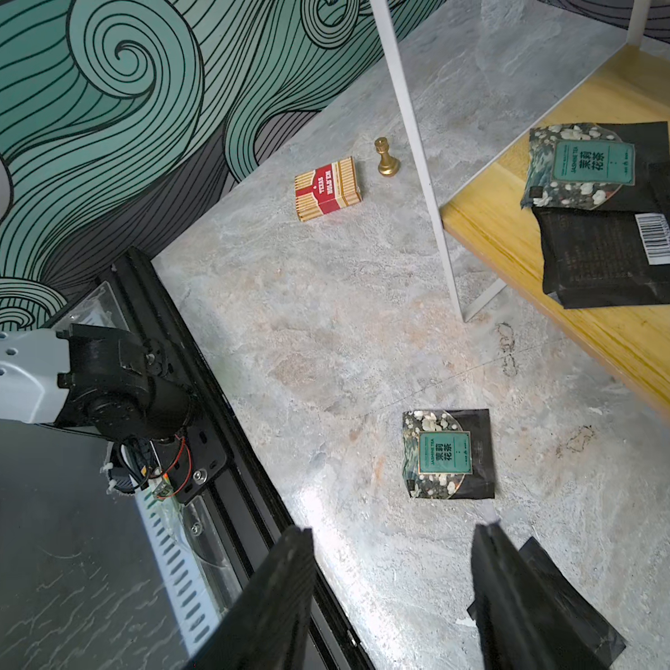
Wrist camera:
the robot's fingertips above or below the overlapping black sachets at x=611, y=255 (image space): Below
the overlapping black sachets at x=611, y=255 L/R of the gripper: Right
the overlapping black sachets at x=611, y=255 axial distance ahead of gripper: 156 mm
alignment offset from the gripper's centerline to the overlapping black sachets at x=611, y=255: Right: 131 mm, then up: 25 mm
